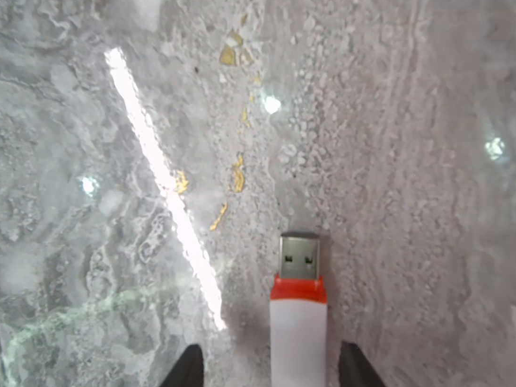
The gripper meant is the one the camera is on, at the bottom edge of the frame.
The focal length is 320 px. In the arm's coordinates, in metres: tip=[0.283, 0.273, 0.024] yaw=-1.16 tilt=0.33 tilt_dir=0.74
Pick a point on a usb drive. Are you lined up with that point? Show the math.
Usb drive: at (297, 347)
Where the gripper would land: (271, 355)
Offset right in the picture ≈ 0.008 m
Offset up in the picture ≈ 0.004 m
Picture right, in the arm's axes = (cos(yaw), sin(yaw)) = (cos(-1.16), sin(-1.16)) = (0.399, -0.917)
Picture up, in the arm's axes = (-sin(yaw), cos(yaw)) = (0.917, 0.399)
Move = offset right × picture right + offset up × picture up = 0.008 × (0.399, -0.917) + 0.004 × (0.917, 0.399) = (0.007, -0.006) m
Goal = tip + move = (0.283, 0.273) + (0.007, -0.006) = (0.290, 0.267) m
Length of the move = √(0.007² + (-0.006)²) = 0.009 m
Lined up (within 0.02 m)? 0.009 < 0.02, so yes
